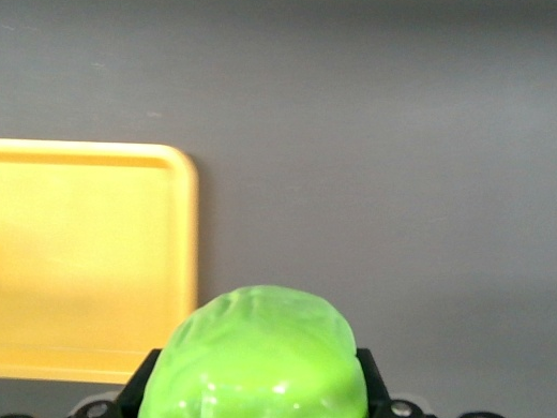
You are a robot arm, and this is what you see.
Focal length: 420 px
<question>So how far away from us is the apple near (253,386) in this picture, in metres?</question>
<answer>0.108 m</answer>
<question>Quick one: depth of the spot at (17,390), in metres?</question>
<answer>0.486 m</answer>
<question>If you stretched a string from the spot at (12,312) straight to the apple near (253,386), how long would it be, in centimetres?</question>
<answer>48.1 cm</answer>
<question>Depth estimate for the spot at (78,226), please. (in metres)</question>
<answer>0.465 m</answer>
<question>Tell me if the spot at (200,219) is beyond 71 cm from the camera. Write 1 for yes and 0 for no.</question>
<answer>0</answer>
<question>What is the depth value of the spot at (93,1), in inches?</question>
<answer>17.7 in</answer>
